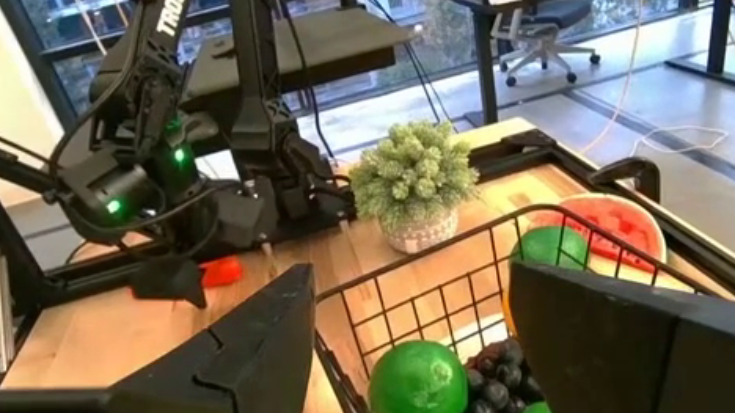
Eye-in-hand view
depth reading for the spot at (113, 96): 0.449 m.
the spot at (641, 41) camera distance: 3.798 m.
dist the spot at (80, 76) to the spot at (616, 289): 3.932 m.
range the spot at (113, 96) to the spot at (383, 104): 3.365 m.
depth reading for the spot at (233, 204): 0.556 m.
